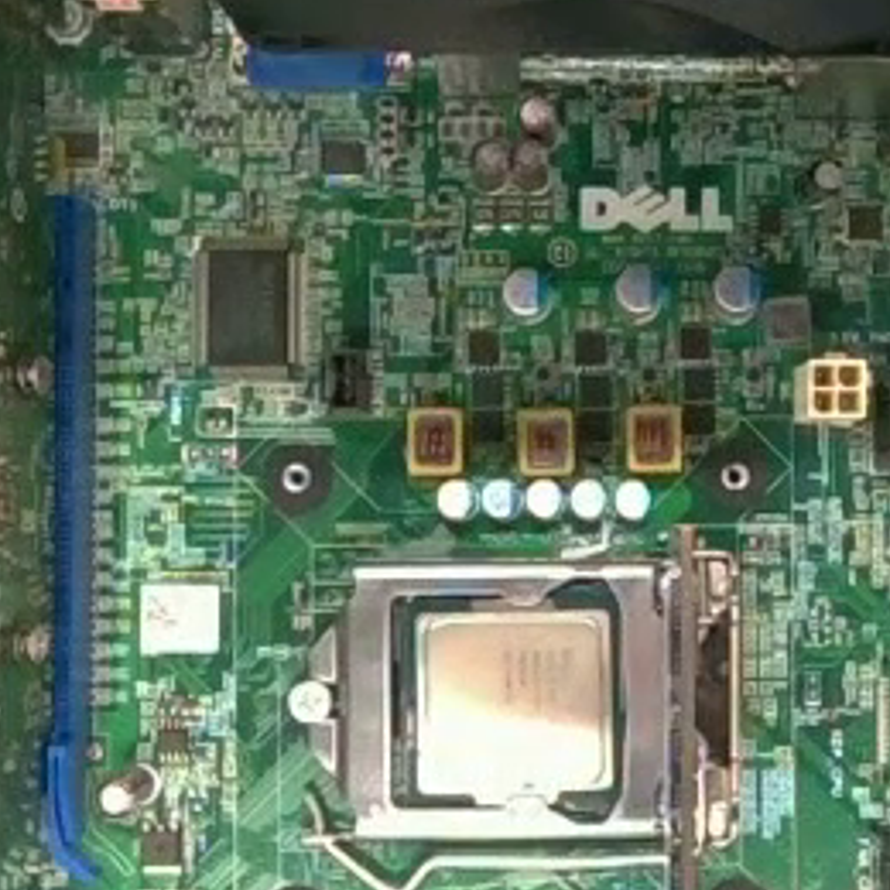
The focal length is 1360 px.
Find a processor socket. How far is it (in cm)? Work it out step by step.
Pixel: (501, 689)
Edges: (494, 563), (494, 840)
Span in the image = 840 - 563 = 277 px
Physical span ≈ 4.6 cm
Distance = focal length × physical span / span in the image = 1360 × 4.6 / 277 = 22.6 cm
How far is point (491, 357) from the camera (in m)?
0.233
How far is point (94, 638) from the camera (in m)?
0.229
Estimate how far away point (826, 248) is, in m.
0.237
